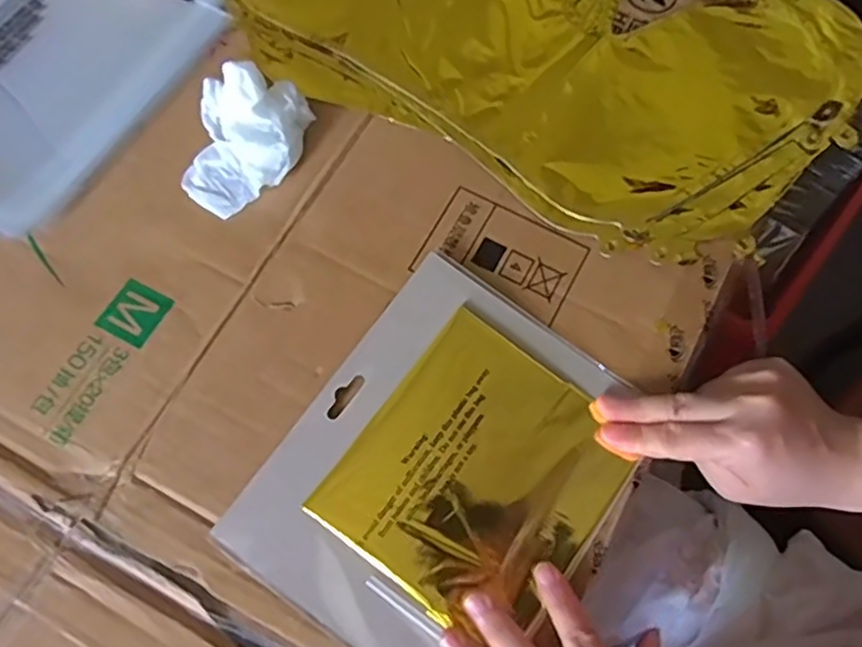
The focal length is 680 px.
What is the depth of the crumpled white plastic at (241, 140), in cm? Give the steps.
Edge pixels: (287, 82), (214, 216)
Actual span ≈ 9.2 cm
Apparent span = √((287 − 214)² + (216 − 82)²) = 153 px
Distance from the camera = focal length × actual span ÷ apparent span = 680 × 9.2 ÷ 153 = 40.9 cm
